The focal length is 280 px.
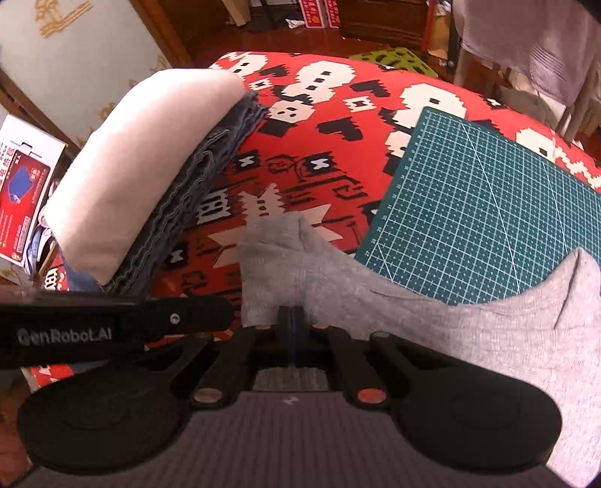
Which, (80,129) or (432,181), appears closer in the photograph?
(432,181)

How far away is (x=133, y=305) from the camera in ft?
0.280

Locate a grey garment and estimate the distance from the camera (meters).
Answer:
[432, 330], 0.141 meters

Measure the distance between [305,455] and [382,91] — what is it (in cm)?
30.7

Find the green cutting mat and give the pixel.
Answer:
[488, 210]

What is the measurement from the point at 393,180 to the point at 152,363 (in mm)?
199

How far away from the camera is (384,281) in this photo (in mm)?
166

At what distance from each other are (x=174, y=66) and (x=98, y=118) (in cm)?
48.1

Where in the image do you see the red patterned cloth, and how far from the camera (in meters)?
[330,161], 0.225 meters

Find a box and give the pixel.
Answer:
(22, 188)

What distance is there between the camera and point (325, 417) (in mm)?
48

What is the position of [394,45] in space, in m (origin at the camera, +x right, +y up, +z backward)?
(0.521, 1.002, -1.042)

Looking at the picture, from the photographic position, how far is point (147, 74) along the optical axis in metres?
1.083

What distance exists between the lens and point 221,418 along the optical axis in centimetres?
4.8

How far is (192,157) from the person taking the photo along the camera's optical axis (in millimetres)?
219

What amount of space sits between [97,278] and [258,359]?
0.163 metres

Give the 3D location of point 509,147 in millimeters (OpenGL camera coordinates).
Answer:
(205, 93, -188)

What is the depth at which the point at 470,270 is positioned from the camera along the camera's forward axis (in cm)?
16.0

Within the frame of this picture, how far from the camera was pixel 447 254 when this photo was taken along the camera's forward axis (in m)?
0.169

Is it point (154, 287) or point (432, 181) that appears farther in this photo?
point (154, 287)
